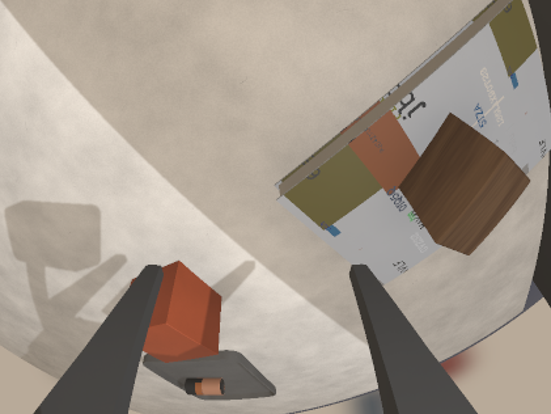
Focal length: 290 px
how far is it the battery at <204, 385> to the cube at <183, 317>
238mm.
how far is it the tray at <224, 370> to the block at <462, 186>
344mm.
how far is it the book at <402, 127> to pixel <351, 377>
429mm.
how far is it pixel <89, 212> to pixel <128, 108>
84mm.
how far is it pixel <66, 142> to pixel <81, 346>
328mm.
how far is it pixel <96, 307> to pixel <253, 379>
237mm.
Which is closer to the camera if you compare the battery at <204, 385> and the book at <402, 127>?
The book.
